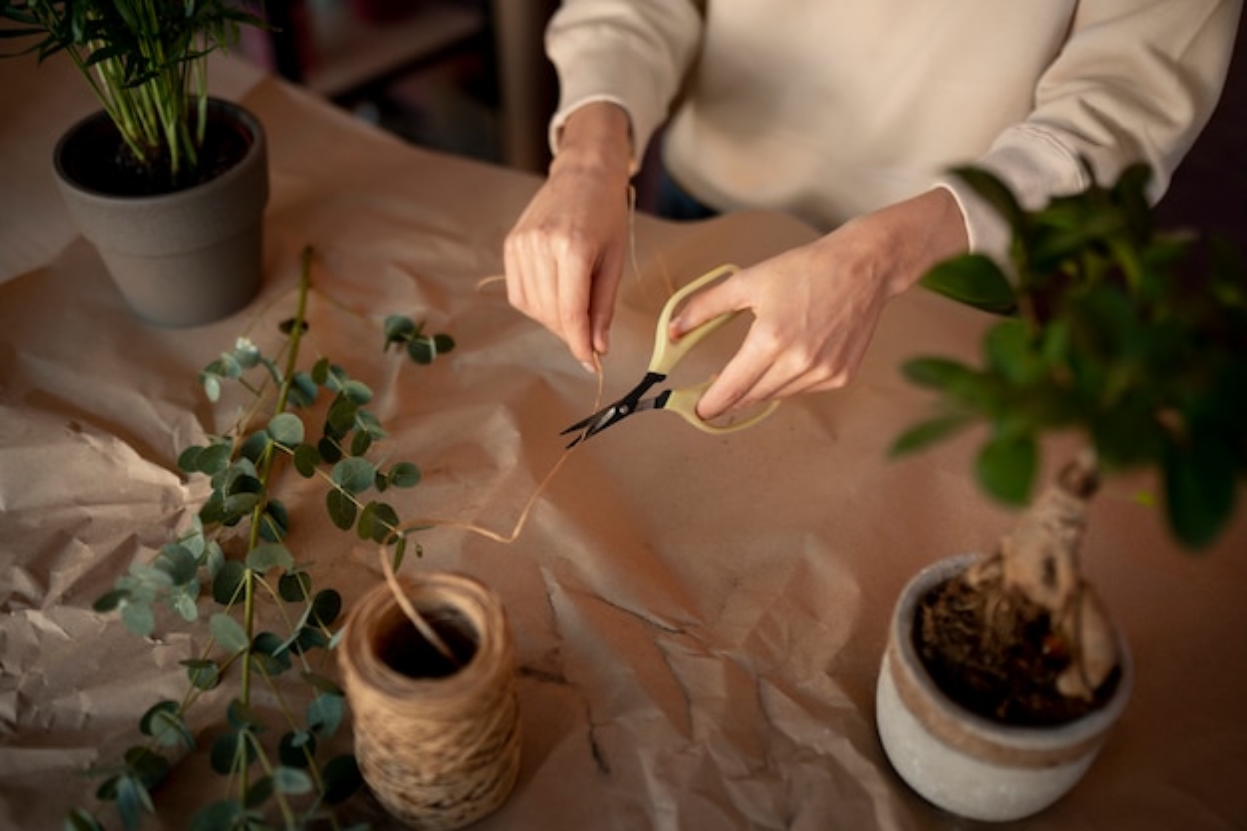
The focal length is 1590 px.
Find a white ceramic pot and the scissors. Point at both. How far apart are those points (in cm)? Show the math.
White ceramic pot: pixel (973, 740), depth ~ 72.3 cm
Scissors: pixel (664, 369), depth ~ 90.4 cm
Difference across the image ~ 22.0 cm
Depth difference = 90.4 - 72.3 = 18.1 cm
Distance = sqrt(difference across the image**2 + depth difference**2) = sqrt(22.0**2 + 18.1**2) = 28.5 cm
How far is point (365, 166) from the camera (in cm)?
117.7
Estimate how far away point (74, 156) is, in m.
0.999
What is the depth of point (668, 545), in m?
0.898
